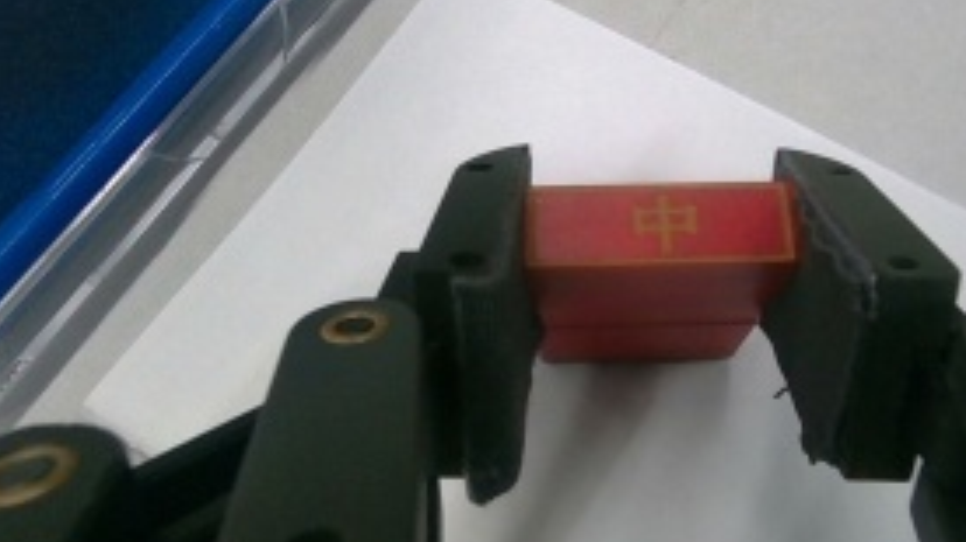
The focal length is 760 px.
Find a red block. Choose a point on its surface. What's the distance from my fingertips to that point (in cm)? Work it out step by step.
Where the fingertips would meet: at (632, 254), depth ≈ 10.8 cm
Red block: at (656, 260), depth ≈ 7.9 cm
Forward = object depth − fingertip depth = 7.9 − 10.8 = -2.9 cm
Right of the fingertips ≈ 0.1 cm
Down from the fingertips ≈ 0.2 cm
Total distance = √(forward² + right² + down²) = √((-2.9)² + 0.1² + 0.2²) = 2.9 cm
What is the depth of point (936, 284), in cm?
7.1
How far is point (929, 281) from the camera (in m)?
0.071
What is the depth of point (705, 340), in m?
0.108
